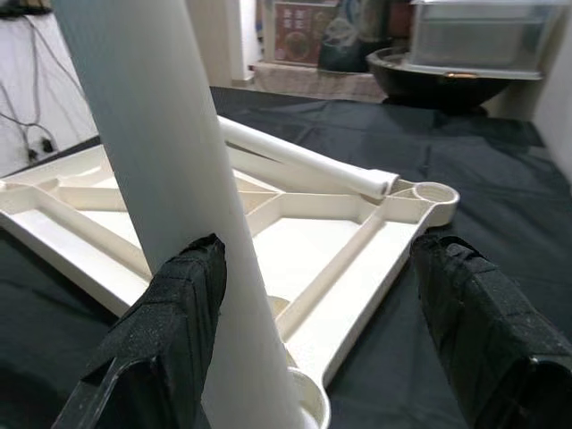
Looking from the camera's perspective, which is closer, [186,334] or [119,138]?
[186,334]

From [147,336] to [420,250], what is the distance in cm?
7.0

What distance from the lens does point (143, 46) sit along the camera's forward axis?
0.092 metres

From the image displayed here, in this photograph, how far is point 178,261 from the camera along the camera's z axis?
0.283 ft

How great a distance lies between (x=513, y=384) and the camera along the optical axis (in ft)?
0.198

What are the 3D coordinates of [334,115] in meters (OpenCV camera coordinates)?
(0.113, -0.210, 0.770)

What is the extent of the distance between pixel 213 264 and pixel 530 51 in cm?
86.9

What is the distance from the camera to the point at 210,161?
10.7 centimetres

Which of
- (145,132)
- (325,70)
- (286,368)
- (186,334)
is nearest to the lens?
(186,334)

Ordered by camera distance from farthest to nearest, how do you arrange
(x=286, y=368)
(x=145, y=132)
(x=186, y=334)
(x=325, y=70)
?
1. (x=325, y=70)
2. (x=286, y=368)
3. (x=145, y=132)
4. (x=186, y=334)

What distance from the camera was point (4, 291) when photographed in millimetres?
318

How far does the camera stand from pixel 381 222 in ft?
1.247

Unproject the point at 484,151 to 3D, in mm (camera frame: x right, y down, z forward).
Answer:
(342, -103, 595)

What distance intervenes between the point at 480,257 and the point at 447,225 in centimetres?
34.9

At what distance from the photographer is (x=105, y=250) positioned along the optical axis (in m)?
0.342

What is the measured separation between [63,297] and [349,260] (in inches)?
10.05

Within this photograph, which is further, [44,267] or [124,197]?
[44,267]

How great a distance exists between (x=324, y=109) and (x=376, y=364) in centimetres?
65.0

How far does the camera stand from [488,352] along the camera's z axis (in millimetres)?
66

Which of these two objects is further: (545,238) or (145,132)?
(545,238)

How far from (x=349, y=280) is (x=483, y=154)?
42.6 cm

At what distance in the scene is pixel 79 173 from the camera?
1.630 ft

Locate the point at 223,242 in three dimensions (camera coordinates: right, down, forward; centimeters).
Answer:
(-1.8, 0.9, 11.0)
